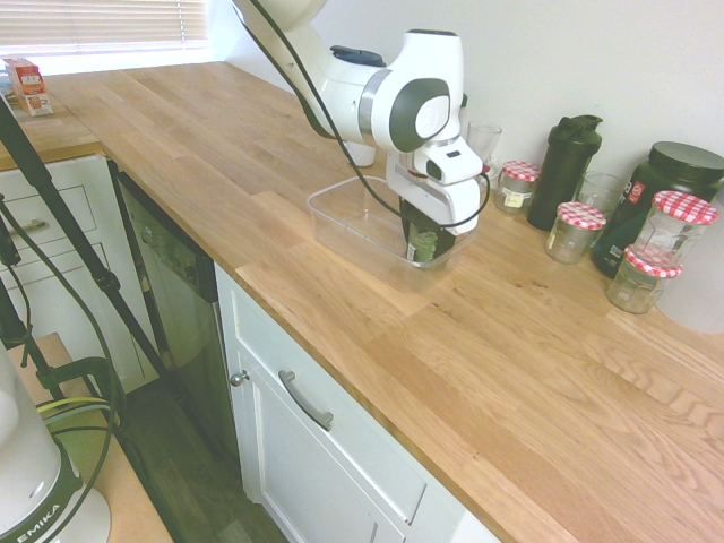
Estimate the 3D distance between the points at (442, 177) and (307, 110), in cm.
19.7
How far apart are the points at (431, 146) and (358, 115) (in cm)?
12.5
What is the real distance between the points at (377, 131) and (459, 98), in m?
0.14
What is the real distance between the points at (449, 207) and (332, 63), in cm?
24.2
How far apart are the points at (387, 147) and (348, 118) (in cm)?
5.9
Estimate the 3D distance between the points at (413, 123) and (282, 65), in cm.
16.2
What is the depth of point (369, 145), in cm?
56.1
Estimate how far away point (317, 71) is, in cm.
52.8
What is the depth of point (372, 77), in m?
0.52
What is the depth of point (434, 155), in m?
0.60
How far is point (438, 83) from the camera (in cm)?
52.2
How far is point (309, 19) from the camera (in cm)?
38.2
